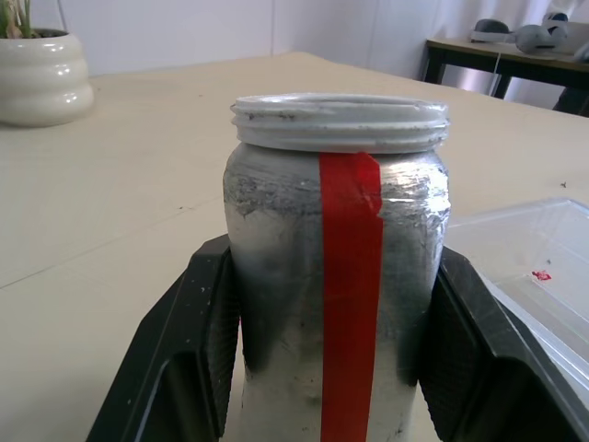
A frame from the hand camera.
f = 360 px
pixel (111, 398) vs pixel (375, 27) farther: pixel (375, 27)
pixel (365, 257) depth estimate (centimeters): 6.2
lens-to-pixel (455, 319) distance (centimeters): 6.4
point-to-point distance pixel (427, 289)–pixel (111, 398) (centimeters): 5.7
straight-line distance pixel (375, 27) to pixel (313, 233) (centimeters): 97.2
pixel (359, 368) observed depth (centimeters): 7.0
